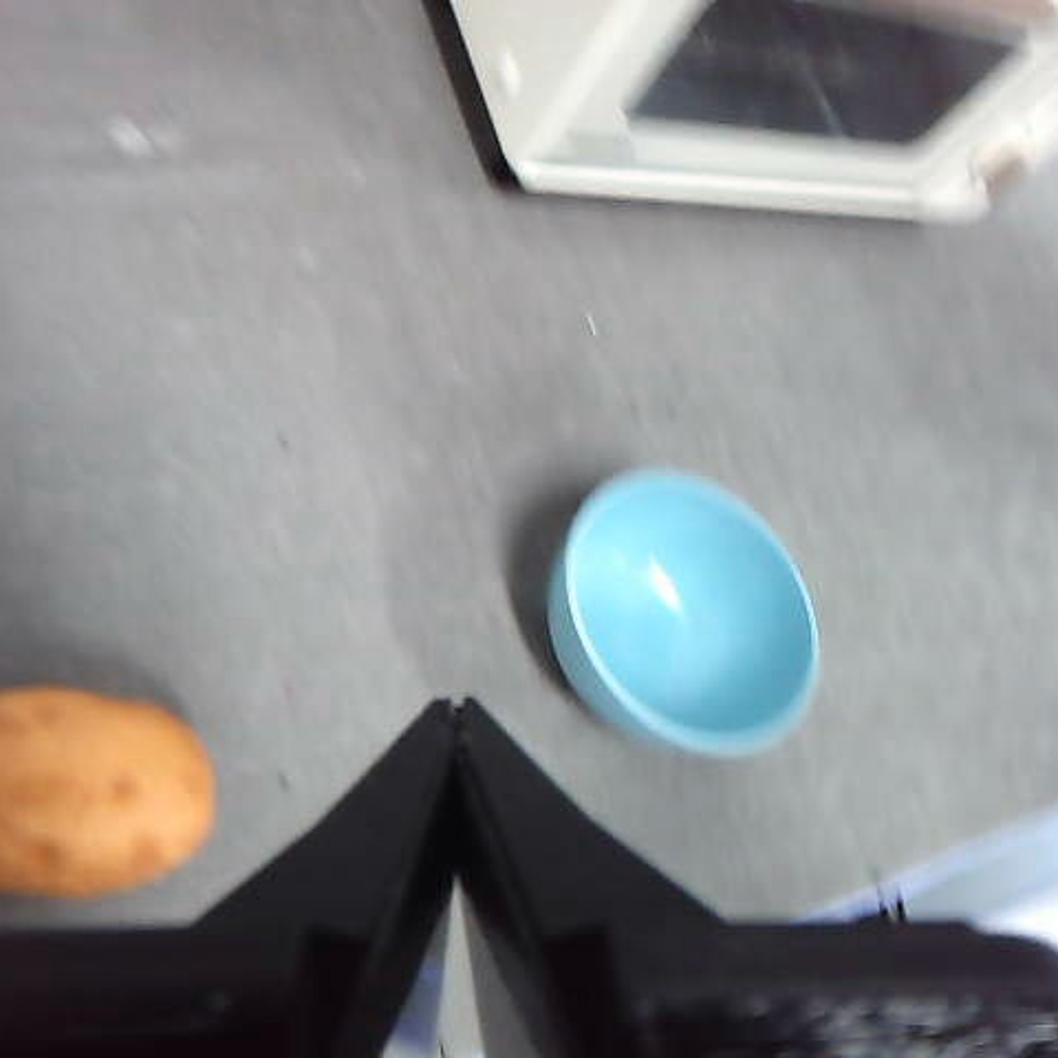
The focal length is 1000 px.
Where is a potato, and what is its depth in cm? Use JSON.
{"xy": [47, 790], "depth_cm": 28.6}
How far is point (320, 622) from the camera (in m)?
0.403
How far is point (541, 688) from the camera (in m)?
0.430
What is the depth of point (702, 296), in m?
0.578
